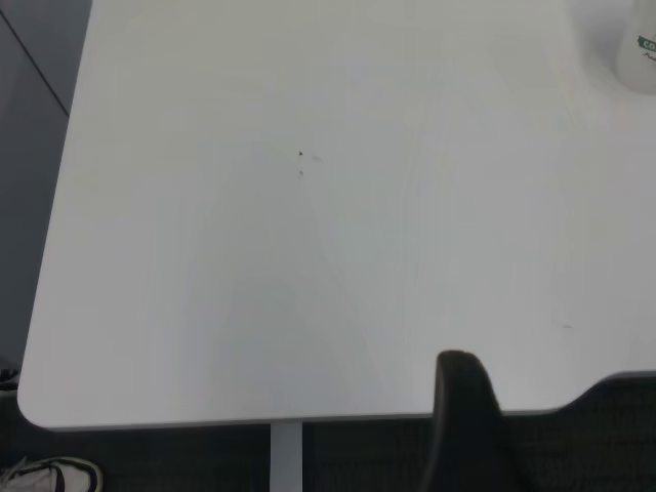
[request] How far away from the viewer does the spot at pixel (152, 46) sit?
[reply] That's 63.6 centimeters.
[request] Give me the direct distance from the cup @ (641, 57) to the spot at pixel (458, 88).
[reply] Around 15.6 centimeters.
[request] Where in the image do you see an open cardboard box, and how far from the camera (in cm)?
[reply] The camera can't see the open cardboard box from here.
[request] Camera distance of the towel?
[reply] I can't see the towel here.
